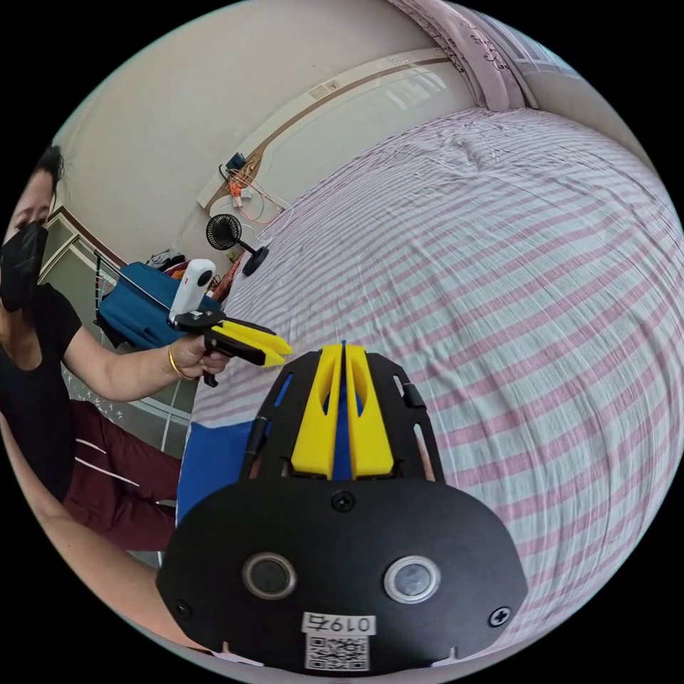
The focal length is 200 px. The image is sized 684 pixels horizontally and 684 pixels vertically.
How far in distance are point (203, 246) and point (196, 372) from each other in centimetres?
143.1

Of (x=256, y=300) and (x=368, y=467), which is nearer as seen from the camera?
(x=368, y=467)

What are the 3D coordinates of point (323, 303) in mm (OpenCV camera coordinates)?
(-34, -74, 329)

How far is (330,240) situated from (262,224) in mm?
877

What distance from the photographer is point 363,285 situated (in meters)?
0.288

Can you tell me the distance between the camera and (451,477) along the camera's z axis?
117 mm

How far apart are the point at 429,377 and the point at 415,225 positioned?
0.831 feet

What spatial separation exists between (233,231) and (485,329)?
37.27 inches

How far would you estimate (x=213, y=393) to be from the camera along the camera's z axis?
18.18 inches

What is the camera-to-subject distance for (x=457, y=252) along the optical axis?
207mm

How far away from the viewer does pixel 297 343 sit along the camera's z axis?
320mm

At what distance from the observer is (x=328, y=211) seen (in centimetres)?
58.2

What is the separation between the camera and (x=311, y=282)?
0.391 m

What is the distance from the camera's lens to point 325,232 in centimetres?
48.4

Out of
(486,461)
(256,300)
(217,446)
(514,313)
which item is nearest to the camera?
(486,461)

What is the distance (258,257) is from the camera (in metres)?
0.763

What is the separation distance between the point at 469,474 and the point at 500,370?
0.084m

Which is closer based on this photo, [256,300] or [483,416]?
[483,416]

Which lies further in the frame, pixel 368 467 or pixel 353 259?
pixel 353 259

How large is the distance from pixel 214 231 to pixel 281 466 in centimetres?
95.7

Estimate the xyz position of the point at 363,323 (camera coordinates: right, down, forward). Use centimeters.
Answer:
(2.5, -3.1, 25.3)

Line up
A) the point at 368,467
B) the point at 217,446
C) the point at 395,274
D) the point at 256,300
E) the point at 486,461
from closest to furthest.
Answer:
the point at 368,467, the point at 486,461, the point at 395,274, the point at 217,446, the point at 256,300

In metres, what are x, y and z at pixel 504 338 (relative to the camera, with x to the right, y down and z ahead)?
(0.137, -0.008, 0.138)
